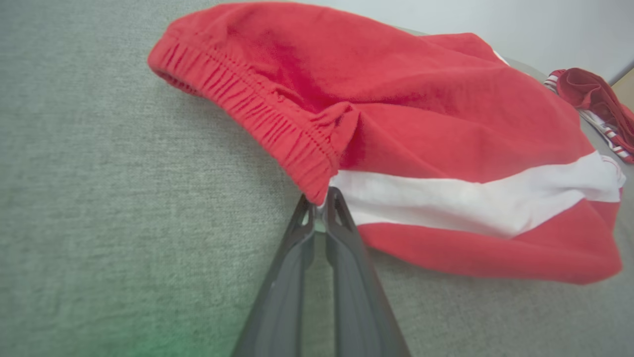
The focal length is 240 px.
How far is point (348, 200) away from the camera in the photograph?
0.107 meters

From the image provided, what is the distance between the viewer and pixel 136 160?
9.8 cm

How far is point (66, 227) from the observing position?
8.0 cm

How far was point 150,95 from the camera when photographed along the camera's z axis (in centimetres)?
11.8

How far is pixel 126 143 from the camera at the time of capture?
101mm

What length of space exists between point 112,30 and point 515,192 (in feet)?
0.857

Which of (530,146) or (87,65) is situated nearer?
(87,65)

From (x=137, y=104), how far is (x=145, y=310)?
9.4cm

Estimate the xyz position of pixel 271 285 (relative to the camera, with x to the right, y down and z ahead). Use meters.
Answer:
(-0.012, 0.025, 0.062)

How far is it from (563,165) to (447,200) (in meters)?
0.118

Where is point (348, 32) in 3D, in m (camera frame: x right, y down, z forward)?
(0.017, -0.087, 0.132)

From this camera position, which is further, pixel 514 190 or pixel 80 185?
pixel 514 190

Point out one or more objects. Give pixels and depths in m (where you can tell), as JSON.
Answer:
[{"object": "folded red garment", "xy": [595, 98]}, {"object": "gathered elastic waistband", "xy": [257, 114], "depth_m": 0.094}]

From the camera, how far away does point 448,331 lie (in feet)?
0.344

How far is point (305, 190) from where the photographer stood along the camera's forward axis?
9.1 centimetres

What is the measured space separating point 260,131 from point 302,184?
2.6cm

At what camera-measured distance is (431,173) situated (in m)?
0.109

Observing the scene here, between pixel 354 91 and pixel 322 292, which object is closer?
pixel 322 292
